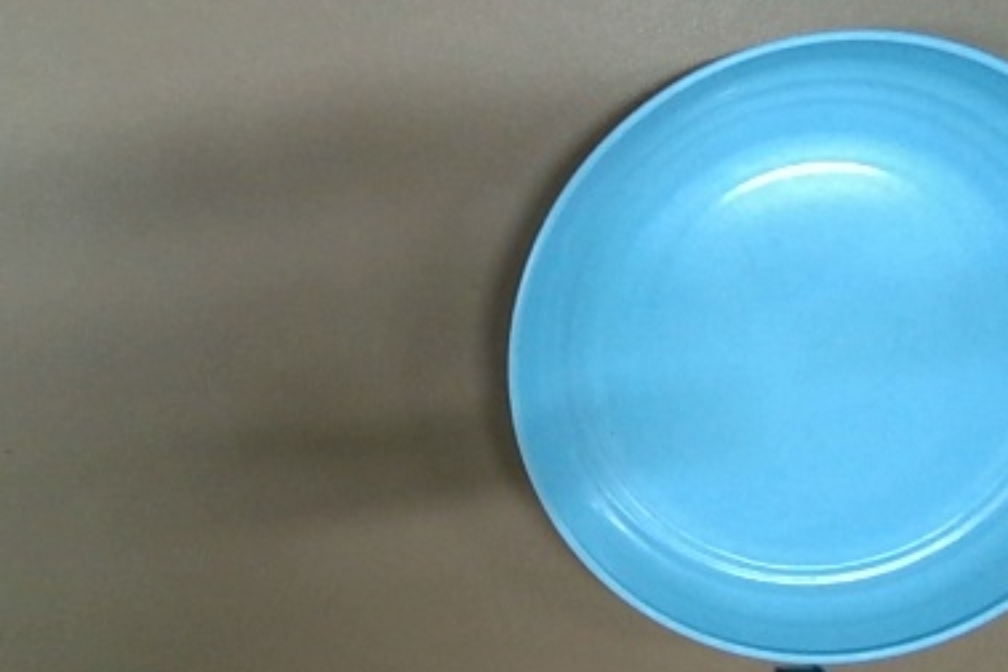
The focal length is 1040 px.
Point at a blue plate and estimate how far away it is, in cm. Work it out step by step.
Position in the image: (844, 324)
Opposite edges: (840, 33), (840, 660)
Size in the image = 660 − 33 = 627 px
Real size ≈ 19.5 cm
Distance = focal length × real size / size in the image = 1040 × 19.5 / 627 = 32.3 cm
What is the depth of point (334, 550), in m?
0.350
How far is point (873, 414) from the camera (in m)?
0.330
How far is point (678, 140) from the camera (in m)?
0.305
